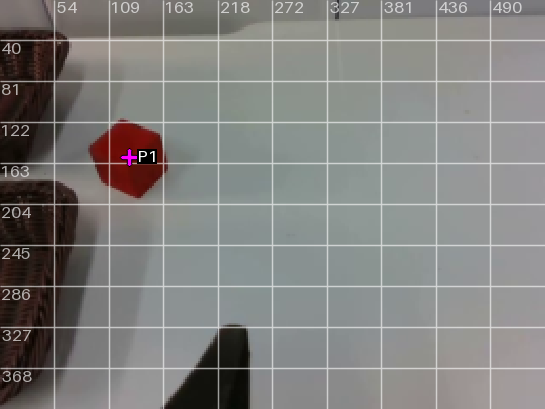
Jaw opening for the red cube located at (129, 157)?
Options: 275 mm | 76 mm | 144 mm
76 mm
